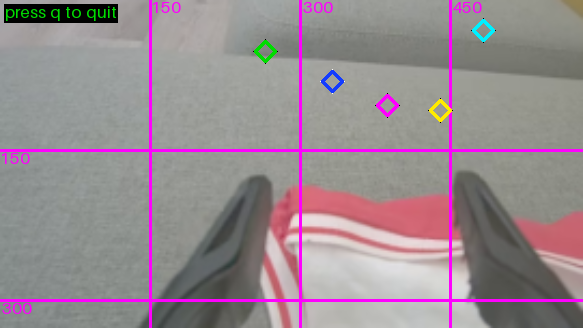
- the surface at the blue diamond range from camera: 37.5cm
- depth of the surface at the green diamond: 59.3cm
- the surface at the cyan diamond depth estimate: 58.9cm
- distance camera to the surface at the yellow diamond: 34.0cm
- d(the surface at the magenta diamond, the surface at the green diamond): 29.0cm
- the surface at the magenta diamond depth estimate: 34.2cm
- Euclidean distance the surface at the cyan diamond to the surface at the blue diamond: 33.0cm
